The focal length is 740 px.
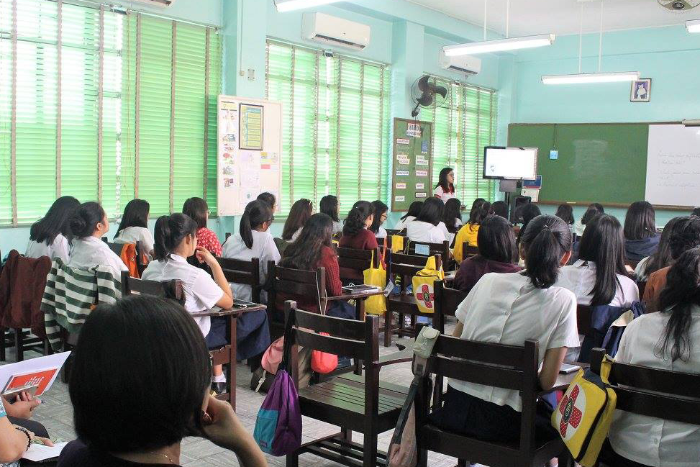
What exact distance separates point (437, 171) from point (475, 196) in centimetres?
141

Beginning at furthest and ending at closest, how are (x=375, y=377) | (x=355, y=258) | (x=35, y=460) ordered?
(x=355, y=258) → (x=375, y=377) → (x=35, y=460)

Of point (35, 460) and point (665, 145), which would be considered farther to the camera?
point (665, 145)

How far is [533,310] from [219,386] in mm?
2094

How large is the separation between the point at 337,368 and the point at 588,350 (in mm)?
1691

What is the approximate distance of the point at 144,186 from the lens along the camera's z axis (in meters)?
7.02

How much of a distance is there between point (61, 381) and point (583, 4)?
791 centimetres

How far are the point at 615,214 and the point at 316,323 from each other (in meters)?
9.33

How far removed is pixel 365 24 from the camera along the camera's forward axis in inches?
367

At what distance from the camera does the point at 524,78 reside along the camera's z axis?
12.2 meters

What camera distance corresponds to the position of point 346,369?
470 centimetres

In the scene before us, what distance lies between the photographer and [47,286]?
4.30 meters

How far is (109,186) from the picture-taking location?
6768mm

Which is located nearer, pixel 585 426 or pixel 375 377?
pixel 585 426

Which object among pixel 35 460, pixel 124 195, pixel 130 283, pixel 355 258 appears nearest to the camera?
pixel 35 460

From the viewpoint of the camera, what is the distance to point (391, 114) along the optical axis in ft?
32.5

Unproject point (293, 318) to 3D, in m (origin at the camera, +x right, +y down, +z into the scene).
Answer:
(-0.23, 0.34, 3.00)

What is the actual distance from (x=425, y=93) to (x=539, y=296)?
7.66 m

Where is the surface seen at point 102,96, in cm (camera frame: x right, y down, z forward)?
(-221, -122, 660)

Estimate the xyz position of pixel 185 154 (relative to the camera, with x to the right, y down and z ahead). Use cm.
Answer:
(-164, -79, 740)

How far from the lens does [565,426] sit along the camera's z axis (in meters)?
2.37

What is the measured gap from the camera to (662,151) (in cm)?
1079

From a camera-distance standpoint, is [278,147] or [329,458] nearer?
[329,458]
